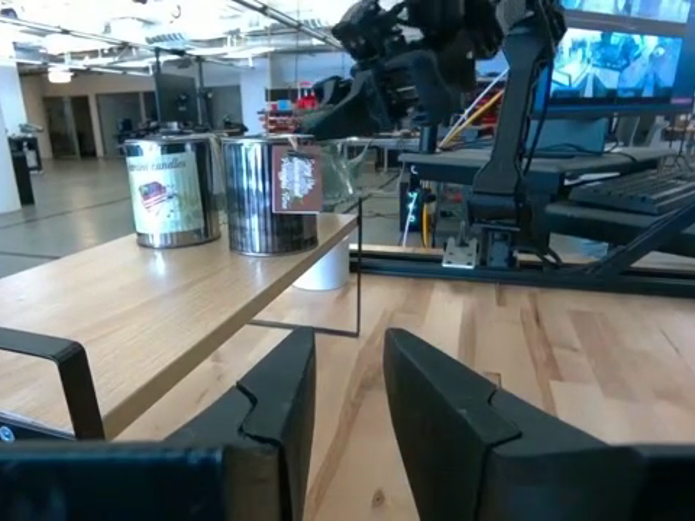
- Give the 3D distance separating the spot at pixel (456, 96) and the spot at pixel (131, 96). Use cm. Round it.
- 449 cm
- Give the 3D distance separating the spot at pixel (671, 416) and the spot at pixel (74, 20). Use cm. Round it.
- 481 cm
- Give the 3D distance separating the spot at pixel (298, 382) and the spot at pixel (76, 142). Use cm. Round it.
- 502 cm
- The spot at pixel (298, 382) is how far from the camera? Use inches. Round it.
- 3 in
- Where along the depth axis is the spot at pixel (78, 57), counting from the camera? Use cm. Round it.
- 396 cm
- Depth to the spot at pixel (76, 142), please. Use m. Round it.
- 4.23 m
